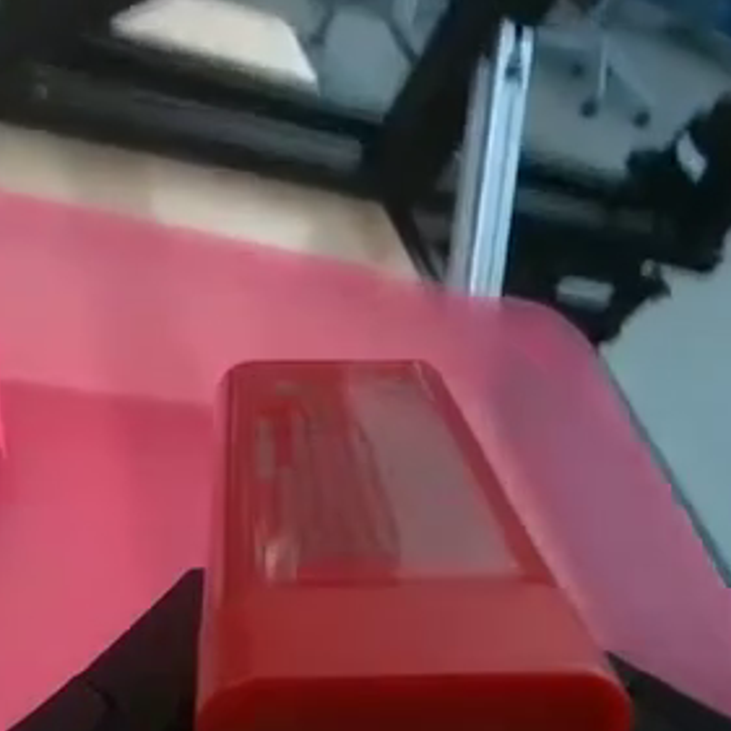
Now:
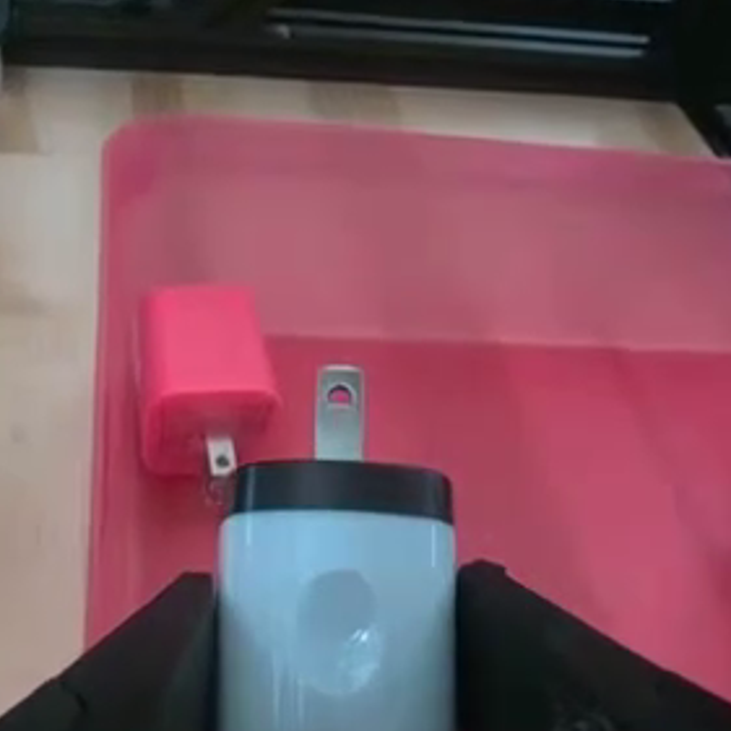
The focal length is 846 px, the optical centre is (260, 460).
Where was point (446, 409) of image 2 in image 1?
[162, 460]
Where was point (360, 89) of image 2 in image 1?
[112, 153]
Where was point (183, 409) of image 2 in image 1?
out of view
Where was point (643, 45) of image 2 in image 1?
[356, 159]
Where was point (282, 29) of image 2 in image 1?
[41, 89]
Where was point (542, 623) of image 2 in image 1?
on the gripper
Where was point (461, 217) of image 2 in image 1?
[184, 295]
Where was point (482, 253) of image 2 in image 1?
[202, 326]
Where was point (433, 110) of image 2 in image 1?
[176, 182]
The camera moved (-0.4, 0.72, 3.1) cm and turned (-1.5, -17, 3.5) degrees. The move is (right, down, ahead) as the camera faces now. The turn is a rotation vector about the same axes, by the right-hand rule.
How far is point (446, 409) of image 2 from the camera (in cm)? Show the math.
In image 1: (162, 460)
Lens distortion: small
Corrected for the turn = (162, 460) rotated by (1.5, 17, -3.5) degrees = (415, 436)
Disparity in x = 415 − 446 = -31 px
Pixels from centre = 415 − 260 = 155 px
Depth = (focal length × move right − pixels from centre × move ahead) ÷ disparity = (846 × (-0.4) − 155 × 3.1) ÷ (-31) = (-338.4 − 480.5) ÷ (-31) = -818.9 ÷ (-31) = 26.4 cm
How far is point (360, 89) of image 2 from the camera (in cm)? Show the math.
In image 1: (112, 153)
Lens distortion: small
Corrected for the turn = (112, 153) rotated by (1.5, 17, -3.5) degrees = (345, 133)
Disparity in y = 133 − 89 = 44 px
Pixels from centre = 133 − 460 = -327 px
Depth = (focal length × move down − pixels from centre × move ahead) ÷ disparity = (846 × 0.72 − (-327) × 3.1) ÷ 44 = (609.12 − (-1013.7)) ÷ 44 = 1622.82 ÷ 44 = 36.9 cm
